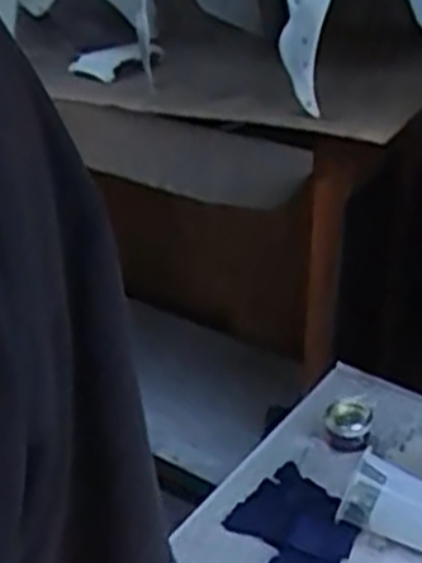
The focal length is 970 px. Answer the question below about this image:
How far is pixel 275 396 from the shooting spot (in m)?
2.015

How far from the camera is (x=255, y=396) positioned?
2.056 m

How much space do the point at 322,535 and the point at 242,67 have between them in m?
0.834

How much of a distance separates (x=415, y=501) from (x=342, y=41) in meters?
0.651

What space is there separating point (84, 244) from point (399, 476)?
0.764 metres

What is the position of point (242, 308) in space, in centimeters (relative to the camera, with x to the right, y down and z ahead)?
(6.9, 5.9, 207.7)

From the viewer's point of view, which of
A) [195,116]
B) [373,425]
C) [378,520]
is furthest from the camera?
[195,116]

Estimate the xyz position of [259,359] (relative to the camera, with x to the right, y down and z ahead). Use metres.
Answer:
(0.105, 0.168, 2.087)

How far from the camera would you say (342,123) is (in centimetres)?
138.1

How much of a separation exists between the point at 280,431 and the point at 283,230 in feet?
1.877

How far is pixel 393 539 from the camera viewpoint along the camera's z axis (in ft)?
3.441

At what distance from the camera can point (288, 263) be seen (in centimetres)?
176.8

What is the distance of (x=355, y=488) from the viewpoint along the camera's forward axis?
1.066 meters

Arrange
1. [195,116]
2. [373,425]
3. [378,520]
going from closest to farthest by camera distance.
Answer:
[378,520], [373,425], [195,116]

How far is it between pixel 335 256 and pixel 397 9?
471 mm

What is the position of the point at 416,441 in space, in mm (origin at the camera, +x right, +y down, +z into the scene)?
(259, 202, 1209)

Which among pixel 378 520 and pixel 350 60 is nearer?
pixel 378 520

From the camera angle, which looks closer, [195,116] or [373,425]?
[373,425]

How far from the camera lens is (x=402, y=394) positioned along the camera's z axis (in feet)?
4.154

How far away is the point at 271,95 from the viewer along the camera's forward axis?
153.2 cm

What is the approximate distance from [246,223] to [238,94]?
0.351 meters

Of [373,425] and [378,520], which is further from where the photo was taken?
[373,425]
